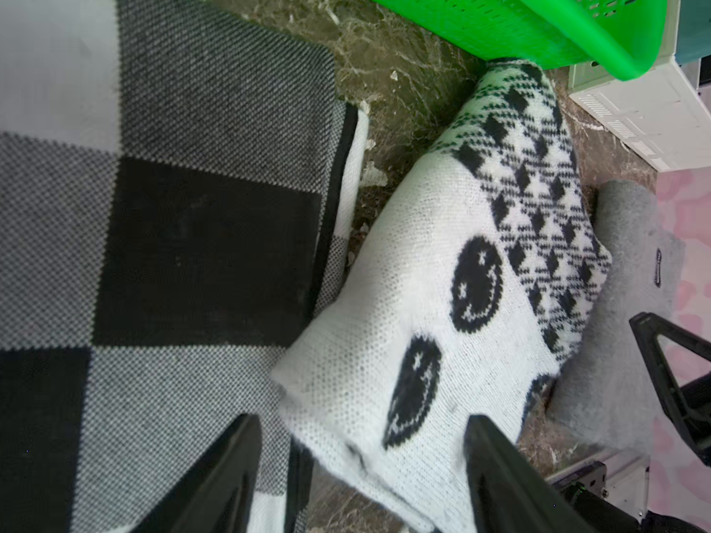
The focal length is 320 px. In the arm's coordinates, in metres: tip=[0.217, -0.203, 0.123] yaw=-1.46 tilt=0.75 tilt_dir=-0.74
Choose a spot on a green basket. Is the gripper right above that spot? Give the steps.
Green basket: pixel (557, 13)
Spot straight below the gripper: (263, 350)
Error right in the picture ≈ 0.141 m
Error up in the picture ≈ 0.173 m
Picture right, in the arm's axes = (cos(yaw), sin(yaw)) = (cos(-1.46), sin(-1.46)) = (0.111, -0.994)
Picture up, in the arm's axes = (-sin(yaw), cos(yaw)) = (0.994, 0.111)
Move = error right × picture right + error up × picture up = 0.141 × (0.111, -0.994) + 0.173 × (0.994, 0.111) = (0.188, -0.121) m
Goal = tip + move = (0.217, -0.203) + (0.188, -0.121) = (0.405, -0.324) m
Distance to move = √(0.188² + (-0.121)²) = 0.224 m
Lined up (within 0.02 m)? 0.224 ≥ 0.02, so no
